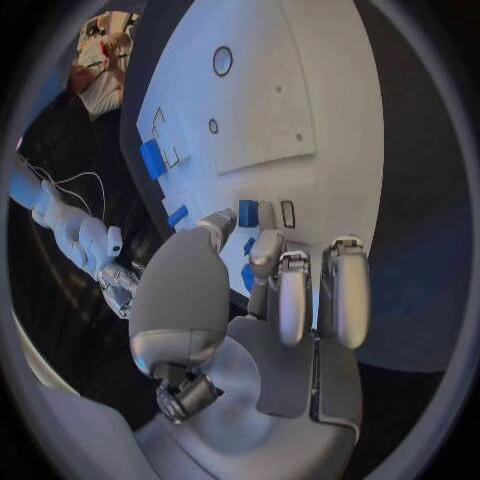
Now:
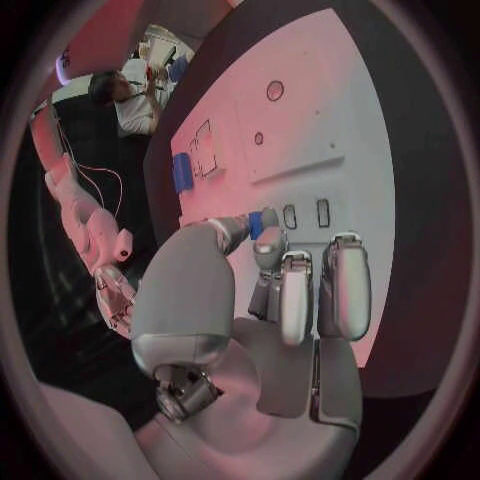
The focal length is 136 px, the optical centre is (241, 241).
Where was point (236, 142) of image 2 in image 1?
[193, 128]
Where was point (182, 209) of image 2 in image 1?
[163, 191]
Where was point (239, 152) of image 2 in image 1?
[198, 140]
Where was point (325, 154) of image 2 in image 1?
[290, 148]
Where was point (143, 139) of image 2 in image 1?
[115, 116]
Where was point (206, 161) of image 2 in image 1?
[169, 152]
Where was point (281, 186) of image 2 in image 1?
[244, 179]
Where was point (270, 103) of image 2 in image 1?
[219, 79]
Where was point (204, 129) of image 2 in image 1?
[159, 119]
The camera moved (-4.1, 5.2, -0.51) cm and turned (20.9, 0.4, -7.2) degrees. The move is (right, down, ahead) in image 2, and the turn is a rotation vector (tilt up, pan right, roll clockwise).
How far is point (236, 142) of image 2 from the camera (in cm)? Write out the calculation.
In image 1: (193, 128)
Lens distortion: too large to triangulate
Depth: about 17.1 cm
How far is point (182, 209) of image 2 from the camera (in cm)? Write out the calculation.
In image 1: (163, 191)
Lens distortion: too large to triangulate
Depth: about 32.2 cm
